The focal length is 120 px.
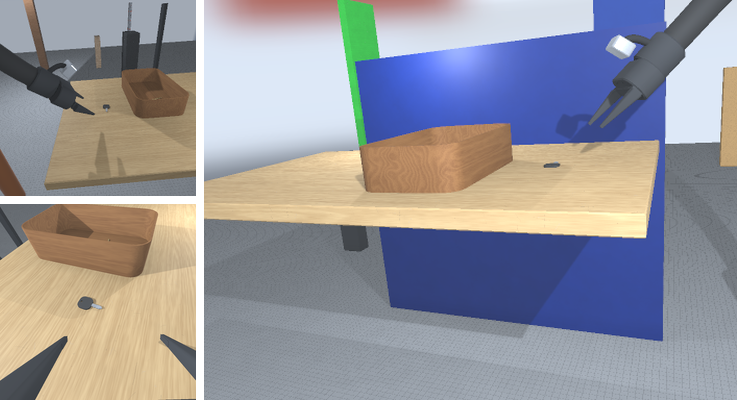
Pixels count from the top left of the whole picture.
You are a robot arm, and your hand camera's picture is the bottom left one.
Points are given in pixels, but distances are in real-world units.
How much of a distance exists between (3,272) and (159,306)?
37.5cm

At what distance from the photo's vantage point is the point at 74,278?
27.4cm

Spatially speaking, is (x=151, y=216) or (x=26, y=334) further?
(x=151, y=216)

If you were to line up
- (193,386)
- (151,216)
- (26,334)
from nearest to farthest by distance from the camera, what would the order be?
1. (193,386)
2. (26,334)
3. (151,216)

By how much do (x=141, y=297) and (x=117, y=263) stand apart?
0.087 meters

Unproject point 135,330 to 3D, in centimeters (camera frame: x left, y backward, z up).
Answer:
(-6.4, -18.9, -4.7)

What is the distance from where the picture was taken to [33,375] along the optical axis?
7.1 cm

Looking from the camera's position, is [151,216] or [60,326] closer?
[60,326]

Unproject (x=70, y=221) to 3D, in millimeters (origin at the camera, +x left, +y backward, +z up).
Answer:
(92, -400, 274)

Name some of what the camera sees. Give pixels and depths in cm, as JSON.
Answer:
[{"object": "key", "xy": [87, 303], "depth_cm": 22.5}, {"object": "bin", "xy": [96, 228], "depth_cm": 38.4}]

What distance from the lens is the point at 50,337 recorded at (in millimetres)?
197

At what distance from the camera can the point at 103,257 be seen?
9.61 inches

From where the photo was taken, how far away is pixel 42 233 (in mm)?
256

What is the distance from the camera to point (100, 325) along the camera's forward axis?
200 millimetres

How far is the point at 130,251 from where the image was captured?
0.211m

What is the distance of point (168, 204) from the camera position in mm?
506

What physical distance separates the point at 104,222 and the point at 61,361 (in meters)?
0.391

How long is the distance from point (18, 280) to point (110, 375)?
0.284 metres
